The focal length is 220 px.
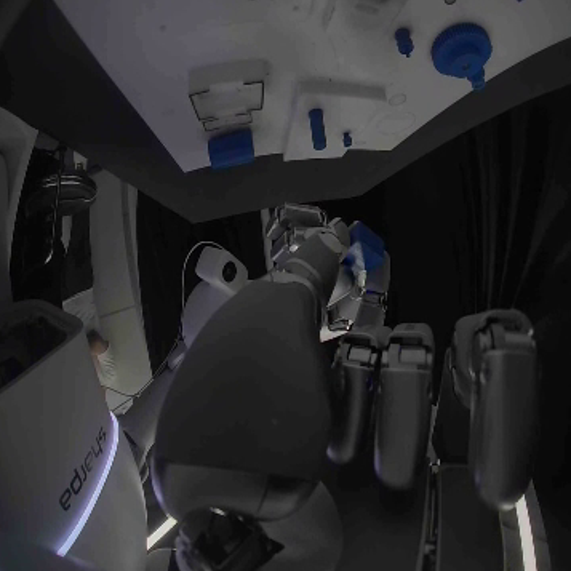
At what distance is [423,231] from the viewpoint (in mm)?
948

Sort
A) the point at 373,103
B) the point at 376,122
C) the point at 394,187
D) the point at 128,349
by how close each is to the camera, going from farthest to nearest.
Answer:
the point at 128,349 > the point at 394,187 > the point at 376,122 > the point at 373,103

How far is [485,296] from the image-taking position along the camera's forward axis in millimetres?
799

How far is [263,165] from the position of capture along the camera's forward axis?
37.4cm

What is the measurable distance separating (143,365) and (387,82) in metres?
1.547

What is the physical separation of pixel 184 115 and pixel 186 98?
2.5 centimetres

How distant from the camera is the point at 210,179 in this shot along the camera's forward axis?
1.247ft

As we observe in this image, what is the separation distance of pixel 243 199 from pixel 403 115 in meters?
0.398

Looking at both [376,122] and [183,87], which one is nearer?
[183,87]

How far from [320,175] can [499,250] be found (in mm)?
904

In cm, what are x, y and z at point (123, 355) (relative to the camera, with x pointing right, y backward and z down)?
(-103.3, -113.9, 32.8)

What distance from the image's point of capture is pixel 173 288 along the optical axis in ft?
4.328

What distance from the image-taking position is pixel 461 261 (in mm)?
886

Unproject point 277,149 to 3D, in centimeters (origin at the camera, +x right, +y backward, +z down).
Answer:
(-1.6, -32.0, -17.2)

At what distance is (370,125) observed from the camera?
0.271 meters

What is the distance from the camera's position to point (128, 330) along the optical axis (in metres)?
1.142

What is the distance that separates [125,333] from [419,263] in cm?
173.2

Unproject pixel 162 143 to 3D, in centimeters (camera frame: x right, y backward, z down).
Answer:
(-15.5, -22.7, -14.1)

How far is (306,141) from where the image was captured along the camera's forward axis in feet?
0.927

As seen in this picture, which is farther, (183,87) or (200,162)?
(200,162)

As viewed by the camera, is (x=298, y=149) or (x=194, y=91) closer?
(x=194, y=91)

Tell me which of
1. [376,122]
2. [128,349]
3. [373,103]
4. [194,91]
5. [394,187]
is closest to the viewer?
[194,91]

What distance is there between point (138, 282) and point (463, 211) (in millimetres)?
1828
